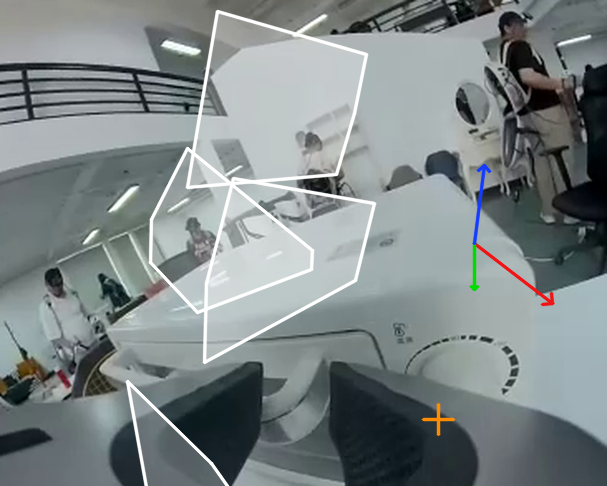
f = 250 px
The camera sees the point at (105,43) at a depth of 7 ft.
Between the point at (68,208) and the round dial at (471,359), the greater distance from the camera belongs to the point at (68,208).
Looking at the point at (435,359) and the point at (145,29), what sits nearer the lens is the point at (435,359).
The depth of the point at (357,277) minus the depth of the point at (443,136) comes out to -9 ft.
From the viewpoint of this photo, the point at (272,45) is 10 ft away.
